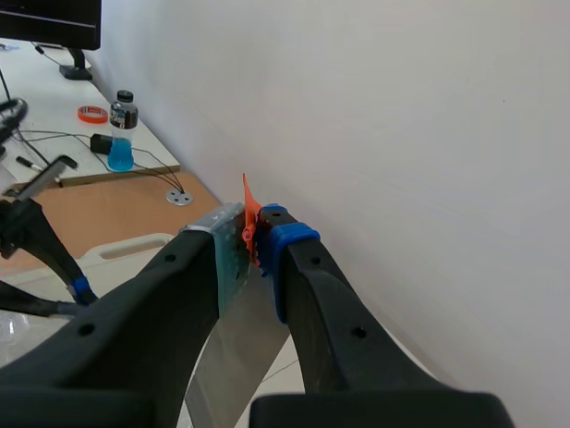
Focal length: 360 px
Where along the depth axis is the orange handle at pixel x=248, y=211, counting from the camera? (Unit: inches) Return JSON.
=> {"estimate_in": 5.0}
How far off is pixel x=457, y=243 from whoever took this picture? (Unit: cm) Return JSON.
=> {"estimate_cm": 59.5}
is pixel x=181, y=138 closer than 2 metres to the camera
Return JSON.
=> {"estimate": true}
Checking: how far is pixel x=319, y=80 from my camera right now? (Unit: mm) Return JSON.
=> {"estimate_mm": 729}
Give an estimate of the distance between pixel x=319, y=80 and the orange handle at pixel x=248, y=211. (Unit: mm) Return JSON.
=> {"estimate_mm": 666}
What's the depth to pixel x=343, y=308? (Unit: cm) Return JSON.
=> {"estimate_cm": 7.2}
